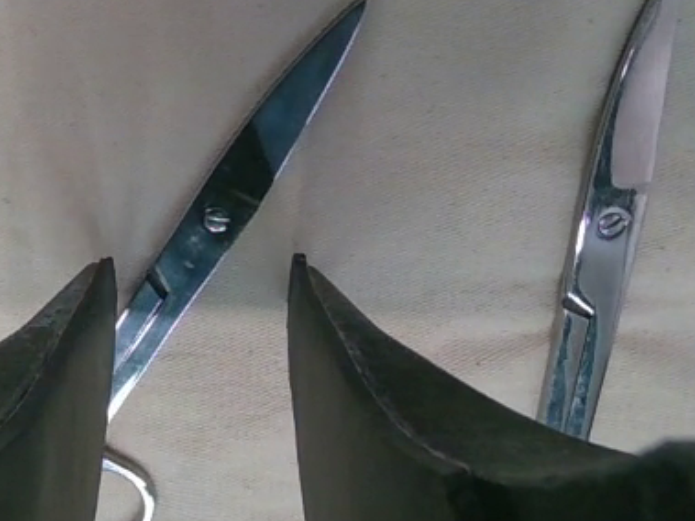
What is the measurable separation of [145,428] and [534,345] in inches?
3.19

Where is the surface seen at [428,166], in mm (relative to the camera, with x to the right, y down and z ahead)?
(14, -17, 146)

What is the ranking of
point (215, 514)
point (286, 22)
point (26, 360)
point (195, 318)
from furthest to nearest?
point (215, 514) > point (195, 318) > point (286, 22) > point (26, 360)

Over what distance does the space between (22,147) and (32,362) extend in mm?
57

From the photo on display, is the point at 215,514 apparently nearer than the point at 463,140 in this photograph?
No

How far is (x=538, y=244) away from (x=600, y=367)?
0.03 m

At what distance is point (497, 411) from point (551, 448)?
0.039 ft

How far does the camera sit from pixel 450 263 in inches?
6.12

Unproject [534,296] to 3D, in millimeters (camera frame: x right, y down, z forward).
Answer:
(35, 6, 161)

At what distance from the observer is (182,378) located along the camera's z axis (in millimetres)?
162

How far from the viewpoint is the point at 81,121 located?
135mm

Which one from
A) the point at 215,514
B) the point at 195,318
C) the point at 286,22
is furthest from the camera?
the point at 215,514

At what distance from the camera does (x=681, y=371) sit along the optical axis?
0.562ft

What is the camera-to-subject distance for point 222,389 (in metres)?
0.16

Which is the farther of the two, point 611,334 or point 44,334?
point 611,334

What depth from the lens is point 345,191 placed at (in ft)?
0.48

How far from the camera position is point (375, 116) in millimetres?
140

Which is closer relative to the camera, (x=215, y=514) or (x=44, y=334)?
(x=44, y=334)

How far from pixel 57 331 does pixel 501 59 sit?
3.37 inches

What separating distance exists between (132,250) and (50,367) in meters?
0.06

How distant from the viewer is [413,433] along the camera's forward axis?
8.0 centimetres

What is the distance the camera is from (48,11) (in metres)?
0.13

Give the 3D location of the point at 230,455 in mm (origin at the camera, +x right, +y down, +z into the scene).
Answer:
(-26, 42, 172)
